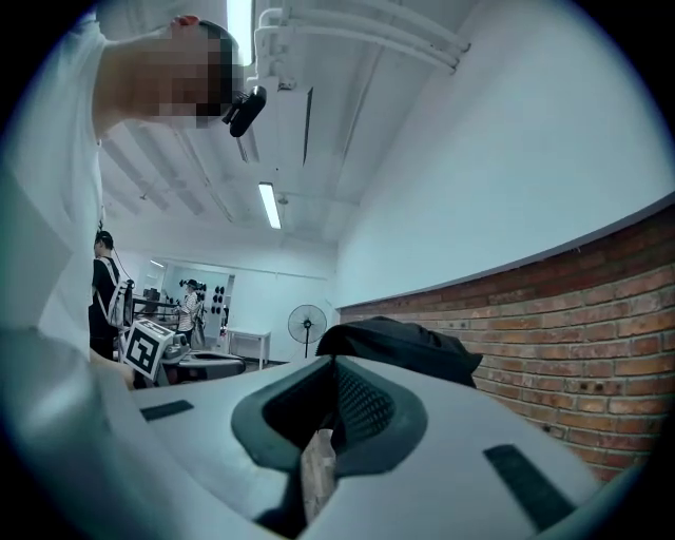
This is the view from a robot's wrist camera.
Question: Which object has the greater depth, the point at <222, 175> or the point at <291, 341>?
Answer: The point at <291, 341>

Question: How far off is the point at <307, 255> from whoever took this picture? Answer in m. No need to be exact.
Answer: Roughly 3.7 m

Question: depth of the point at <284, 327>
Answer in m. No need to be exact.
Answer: Roughly 3.2 m

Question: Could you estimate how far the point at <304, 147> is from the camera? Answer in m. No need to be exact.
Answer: Roughly 1.3 m

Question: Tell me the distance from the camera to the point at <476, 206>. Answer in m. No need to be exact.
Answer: Roughly 0.6 m

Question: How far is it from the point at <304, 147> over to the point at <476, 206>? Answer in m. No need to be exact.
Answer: Roughly 1.5 m

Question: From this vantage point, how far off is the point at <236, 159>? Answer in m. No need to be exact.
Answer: Roughly 1.9 m

